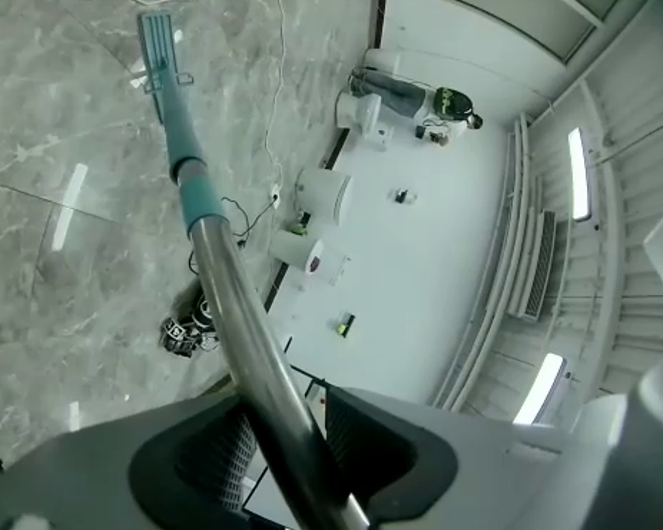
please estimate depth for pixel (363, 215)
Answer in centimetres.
Seen from the camera, pixel (363, 215) lies at a depth of 277.1 centimetres.
